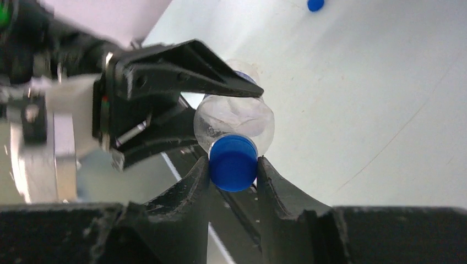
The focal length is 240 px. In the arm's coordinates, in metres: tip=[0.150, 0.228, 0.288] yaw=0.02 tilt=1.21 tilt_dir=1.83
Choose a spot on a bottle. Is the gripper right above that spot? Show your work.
Bottle: at (234, 119)
Spot straight below the gripper: (327, 180)
Offset right in the picture ≈ -0.014 m
Offset up in the picture ≈ 0.035 m
Picture right, in the arm's axes = (cos(yaw), sin(yaw)) = (cos(0.02), sin(0.02)) = (1.000, 0.020)
Picture up, in the arm's axes = (-sin(yaw), cos(yaw)) = (-0.020, 1.000)
Move = offset right * picture right + offset up * picture up = -0.014 * (1.000, 0.020) + 0.035 * (-0.020, 1.000) = (-0.015, 0.035) m
Goal = tip + move = (0.150, 0.228) + (-0.015, 0.035) = (0.135, 0.263) m
Length of the move = sqrt((-0.015)^2 + 0.035^2) = 0.038 m
Lined up (within 0.02 m)? 0.038 >= 0.02, so no
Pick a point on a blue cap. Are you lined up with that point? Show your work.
Blue cap: at (232, 152)
Spot straight below the gripper: (327, 180)
Offset right in the picture ≈ 0.008 m (as if seen from straight overhead; perspective puts the point's pixel left of the landing spot)
Offset up in the picture ≈ 0.002 m
Picture right, in the arm's axes = (cos(yaw), sin(yaw)) = (cos(0.02), sin(0.02)) = (1.000, 0.020)
Picture up, in the arm's axes = (-sin(yaw), cos(yaw)) = (-0.020, 1.000)
Move = offset right * picture right + offset up * picture up = 0.008 * (1.000, 0.020) + 0.002 * (-0.020, 1.000) = (0.008, 0.002) m
Goal = tip + move = (0.150, 0.228) + (0.008, 0.002) = (0.158, 0.230) m
Length of the move = sqrt(0.008^2 + 0.002^2) = 0.008 m
Lined up (within 0.02 m)? 0.008 < 0.02, so yes
